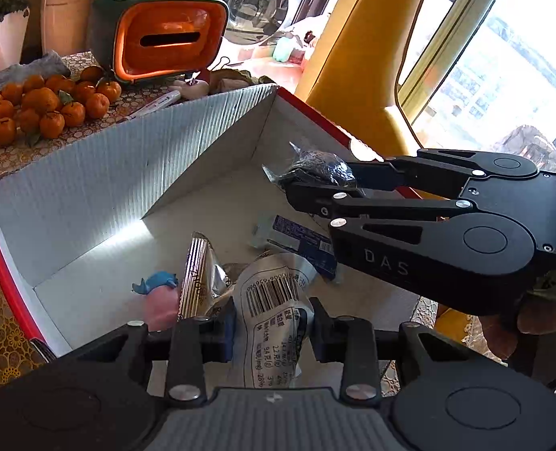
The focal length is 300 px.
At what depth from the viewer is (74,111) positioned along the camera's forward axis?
0.930ft

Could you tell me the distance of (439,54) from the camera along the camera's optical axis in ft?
2.230

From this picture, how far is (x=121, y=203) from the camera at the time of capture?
0.218 meters

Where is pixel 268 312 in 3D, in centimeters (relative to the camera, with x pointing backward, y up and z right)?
(-11.9, -3.6, -0.4)

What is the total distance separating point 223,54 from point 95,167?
1740 millimetres

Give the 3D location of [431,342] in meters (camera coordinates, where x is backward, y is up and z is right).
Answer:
(-0.081, -0.037, 0.049)

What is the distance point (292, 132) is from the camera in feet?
0.964

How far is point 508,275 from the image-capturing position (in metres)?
0.074

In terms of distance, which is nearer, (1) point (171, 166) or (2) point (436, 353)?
(2) point (436, 353)

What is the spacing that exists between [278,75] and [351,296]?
208.9 centimetres

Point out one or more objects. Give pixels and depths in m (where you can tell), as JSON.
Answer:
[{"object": "silvery striped wrapper", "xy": [196, 278]}, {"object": "open cardboard box", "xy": [87, 190], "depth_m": 0.178}, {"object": "blue sachet", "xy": [300, 241], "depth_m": 0.287}, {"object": "barcode", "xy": [272, 294], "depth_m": 0.124}]

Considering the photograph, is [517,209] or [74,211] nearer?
[517,209]

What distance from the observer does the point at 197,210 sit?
0.932 ft

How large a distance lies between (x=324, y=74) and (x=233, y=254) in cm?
53.9

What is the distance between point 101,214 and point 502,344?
0.284 meters

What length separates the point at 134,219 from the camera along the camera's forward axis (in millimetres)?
245

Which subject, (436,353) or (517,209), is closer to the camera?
(436,353)

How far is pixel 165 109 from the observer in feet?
0.626
